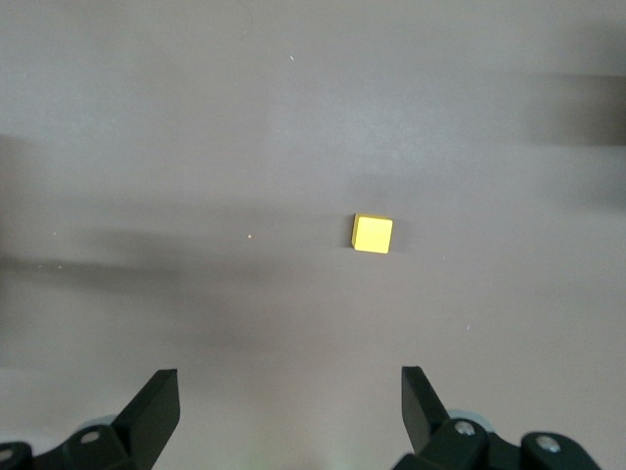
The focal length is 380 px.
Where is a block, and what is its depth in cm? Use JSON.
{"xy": [373, 229], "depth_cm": 55.2}
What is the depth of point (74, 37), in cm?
54.8
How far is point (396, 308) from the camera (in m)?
0.623
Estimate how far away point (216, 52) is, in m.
0.552
